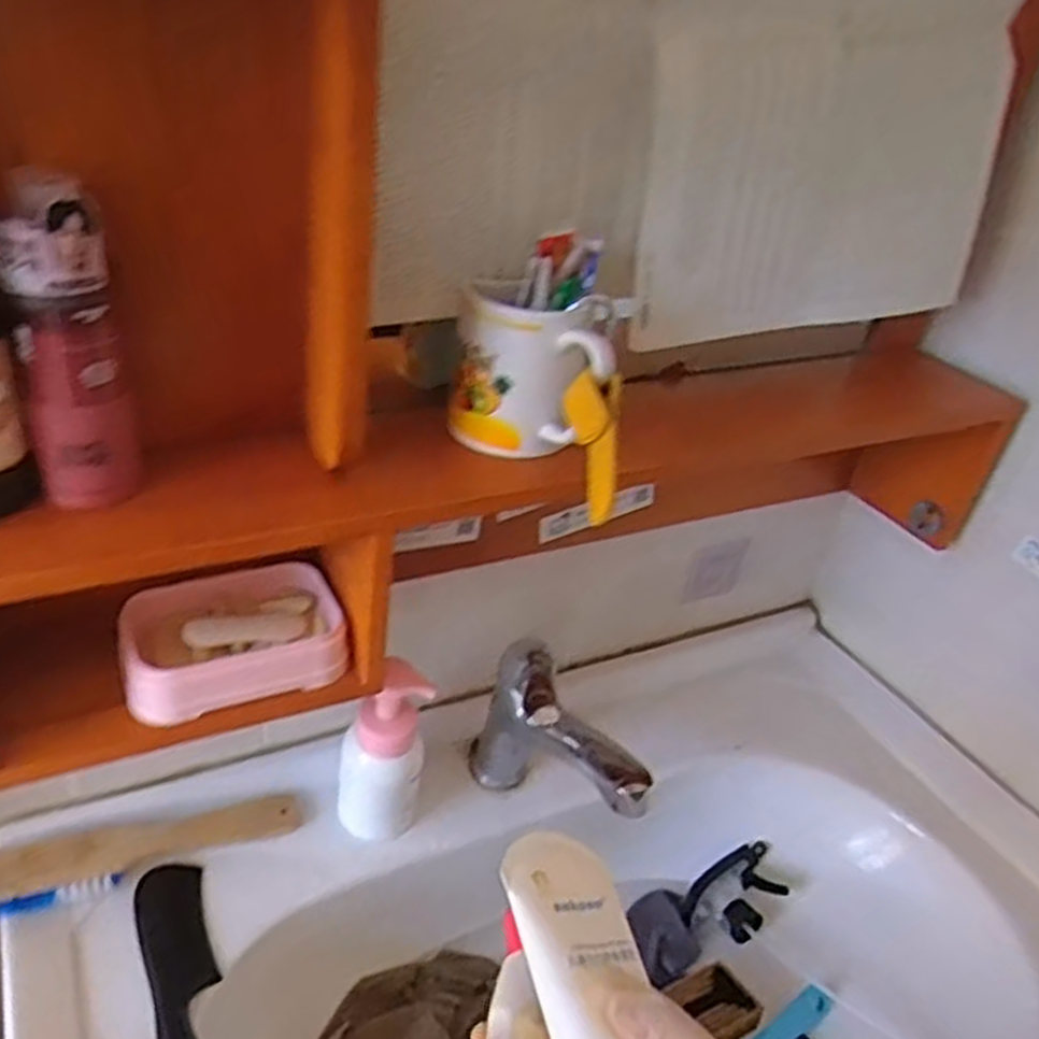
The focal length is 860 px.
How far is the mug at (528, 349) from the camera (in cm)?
52.3
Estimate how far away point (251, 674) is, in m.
0.54
